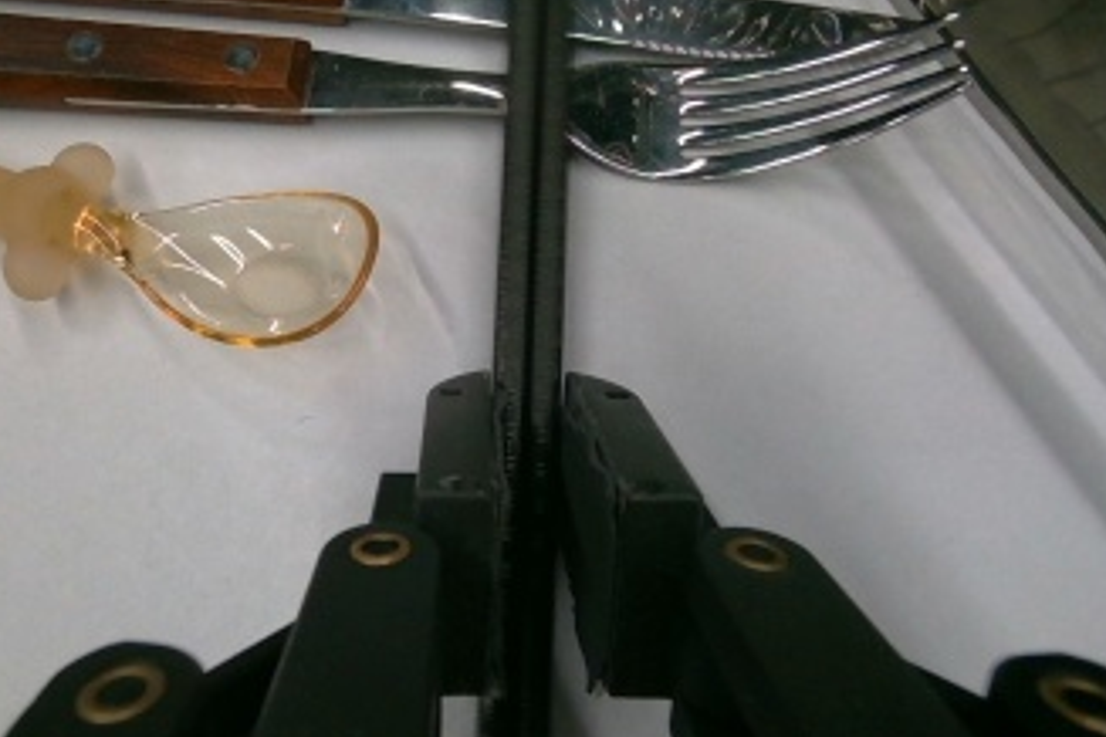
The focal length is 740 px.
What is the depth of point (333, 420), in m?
0.113
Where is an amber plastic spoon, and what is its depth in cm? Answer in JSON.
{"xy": [228, 268], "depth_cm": 11.5}
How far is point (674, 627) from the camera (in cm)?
7.0
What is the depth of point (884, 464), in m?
0.109
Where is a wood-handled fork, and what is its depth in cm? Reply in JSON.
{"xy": [752, 103], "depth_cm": 12.4}
